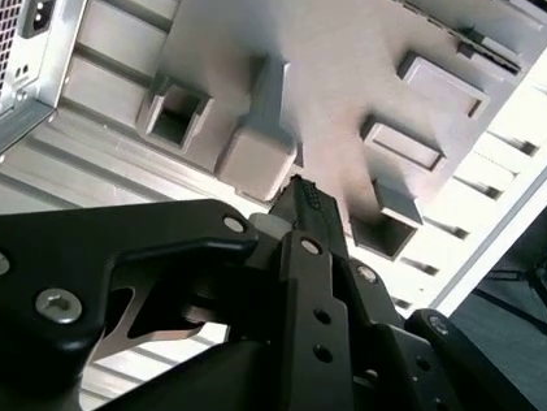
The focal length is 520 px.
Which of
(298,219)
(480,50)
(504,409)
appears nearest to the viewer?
(504,409)

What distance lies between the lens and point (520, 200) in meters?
0.392

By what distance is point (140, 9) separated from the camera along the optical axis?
33.4 centimetres

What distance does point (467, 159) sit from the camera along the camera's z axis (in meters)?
0.376

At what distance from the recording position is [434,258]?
418 mm

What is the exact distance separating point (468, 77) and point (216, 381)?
1.034 feet

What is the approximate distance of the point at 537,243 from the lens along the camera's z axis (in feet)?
4.364

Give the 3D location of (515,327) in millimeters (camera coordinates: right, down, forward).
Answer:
(696, 350, 1458)

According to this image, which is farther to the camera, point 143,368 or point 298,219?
point 143,368

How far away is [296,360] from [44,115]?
317mm

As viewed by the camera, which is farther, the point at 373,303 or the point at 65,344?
the point at 373,303

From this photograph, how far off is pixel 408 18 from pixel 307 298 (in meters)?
0.275

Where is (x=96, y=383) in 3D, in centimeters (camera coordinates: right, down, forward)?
(-17.2, 17.3, 48.8)

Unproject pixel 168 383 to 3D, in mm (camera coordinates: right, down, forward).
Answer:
(-16, 26, 74)

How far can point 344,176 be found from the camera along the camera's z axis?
37.8 cm

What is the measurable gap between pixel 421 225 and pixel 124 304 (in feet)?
0.926

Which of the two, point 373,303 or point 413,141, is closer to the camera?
point 373,303

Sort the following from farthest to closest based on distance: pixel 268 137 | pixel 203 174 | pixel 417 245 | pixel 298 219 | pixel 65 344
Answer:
1. pixel 417 245
2. pixel 203 174
3. pixel 268 137
4. pixel 298 219
5. pixel 65 344

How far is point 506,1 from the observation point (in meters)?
0.310

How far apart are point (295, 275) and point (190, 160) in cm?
28.8

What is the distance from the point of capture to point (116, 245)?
9.3 centimetres

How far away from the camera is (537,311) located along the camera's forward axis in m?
1.423

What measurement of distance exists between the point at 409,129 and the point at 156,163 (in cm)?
18.3
